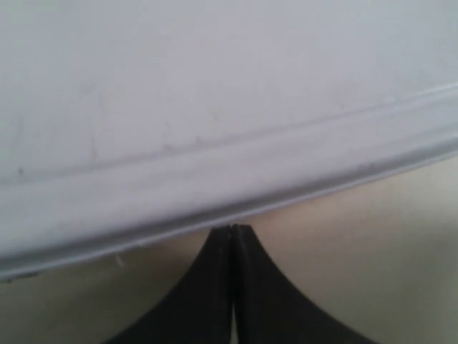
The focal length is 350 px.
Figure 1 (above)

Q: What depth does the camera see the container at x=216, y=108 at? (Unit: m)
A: 0.163 m.
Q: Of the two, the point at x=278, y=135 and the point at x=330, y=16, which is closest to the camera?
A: The point at x=278, y=135.
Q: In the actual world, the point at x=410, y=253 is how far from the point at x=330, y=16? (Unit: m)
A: 0.126 m.
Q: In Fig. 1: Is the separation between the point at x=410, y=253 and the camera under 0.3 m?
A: Yes.
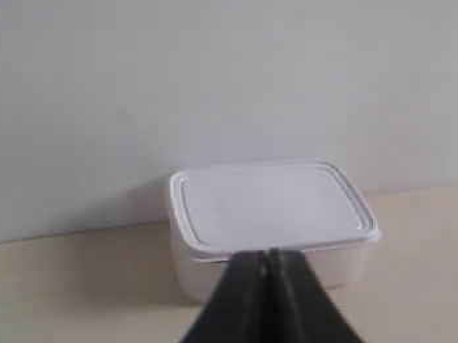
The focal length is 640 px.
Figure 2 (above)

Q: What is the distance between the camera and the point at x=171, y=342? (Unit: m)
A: 0.554 m.
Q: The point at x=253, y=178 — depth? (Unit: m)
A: 0.652 m.
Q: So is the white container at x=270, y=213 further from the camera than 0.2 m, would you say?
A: Yes.
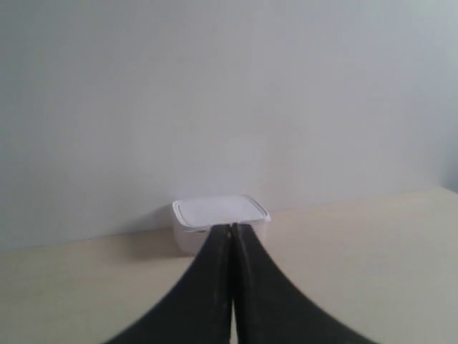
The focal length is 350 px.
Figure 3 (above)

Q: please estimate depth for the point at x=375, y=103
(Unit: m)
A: 0.859 m.
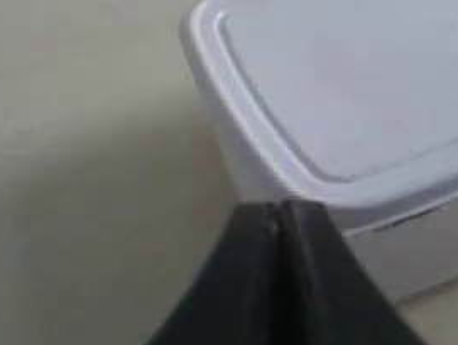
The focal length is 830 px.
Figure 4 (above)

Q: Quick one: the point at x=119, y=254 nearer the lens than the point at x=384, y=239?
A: No.
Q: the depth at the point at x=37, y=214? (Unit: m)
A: 0.354 m.
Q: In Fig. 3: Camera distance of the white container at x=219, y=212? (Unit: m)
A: 0.709 m.
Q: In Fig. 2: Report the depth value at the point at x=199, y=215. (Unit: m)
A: 0.597 m.
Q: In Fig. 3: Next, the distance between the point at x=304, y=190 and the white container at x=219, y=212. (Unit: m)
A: 0.267 m.
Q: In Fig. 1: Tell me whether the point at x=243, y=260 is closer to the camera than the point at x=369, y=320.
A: Yes.
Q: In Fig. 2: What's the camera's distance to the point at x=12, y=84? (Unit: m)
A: 0.545 m.
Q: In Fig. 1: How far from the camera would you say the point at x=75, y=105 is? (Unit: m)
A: 0.152 m.
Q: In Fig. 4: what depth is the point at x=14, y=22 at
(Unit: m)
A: 0.447 m.
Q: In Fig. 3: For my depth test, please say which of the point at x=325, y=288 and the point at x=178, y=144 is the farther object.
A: The point at x=178, y=144.
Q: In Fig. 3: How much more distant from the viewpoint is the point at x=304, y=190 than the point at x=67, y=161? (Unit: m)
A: 0.228 m.
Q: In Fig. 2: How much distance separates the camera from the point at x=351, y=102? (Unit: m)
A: 0.652 m.
